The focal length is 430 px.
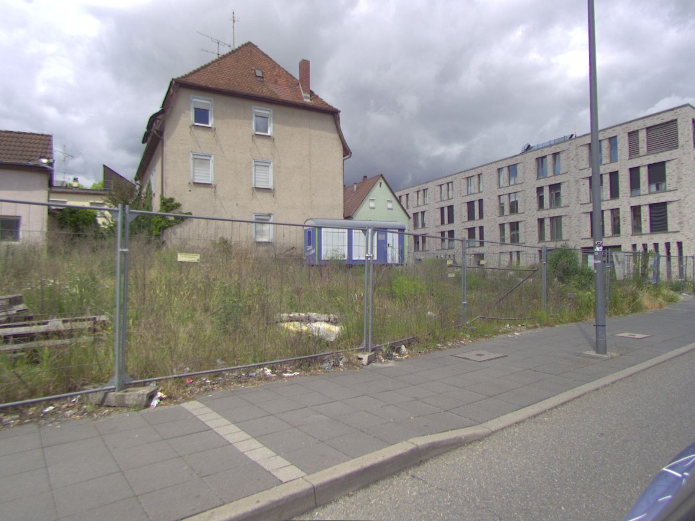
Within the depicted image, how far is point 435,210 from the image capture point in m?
63.8

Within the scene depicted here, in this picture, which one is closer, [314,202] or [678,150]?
[314,202]

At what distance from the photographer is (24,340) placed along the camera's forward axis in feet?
16.5

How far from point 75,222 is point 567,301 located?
764 inches

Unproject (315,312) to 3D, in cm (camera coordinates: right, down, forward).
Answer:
(-59, 90, 772)

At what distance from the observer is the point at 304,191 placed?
2549 cm

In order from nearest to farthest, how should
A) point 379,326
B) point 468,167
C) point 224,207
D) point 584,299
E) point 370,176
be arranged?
point 379,326
point 584,299
point 224,207
point 370,176
point 468,167

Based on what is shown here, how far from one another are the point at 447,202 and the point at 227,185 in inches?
1728

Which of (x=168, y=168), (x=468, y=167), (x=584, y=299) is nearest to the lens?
(x=584, y=299)

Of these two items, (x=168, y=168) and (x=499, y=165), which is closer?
(x=168, y=168)

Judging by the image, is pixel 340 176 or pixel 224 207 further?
pixel 340 176

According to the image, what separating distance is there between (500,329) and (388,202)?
41002 millimetres

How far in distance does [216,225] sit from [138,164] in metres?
10.2

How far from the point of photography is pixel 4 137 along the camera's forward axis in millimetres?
16301

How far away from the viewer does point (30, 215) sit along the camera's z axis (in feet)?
51.1

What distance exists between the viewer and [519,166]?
51029mm

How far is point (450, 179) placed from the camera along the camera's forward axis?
6123 centimetres

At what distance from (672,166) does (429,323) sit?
40.1 meters

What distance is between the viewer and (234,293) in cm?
699

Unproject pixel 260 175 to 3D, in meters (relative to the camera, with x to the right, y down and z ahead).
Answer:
(-4.96, -4.67, 24.22)

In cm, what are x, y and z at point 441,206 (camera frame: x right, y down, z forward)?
(1359, -754, 6298)

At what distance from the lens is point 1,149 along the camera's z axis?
51.3 ft

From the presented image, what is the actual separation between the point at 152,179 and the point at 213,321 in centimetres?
2202
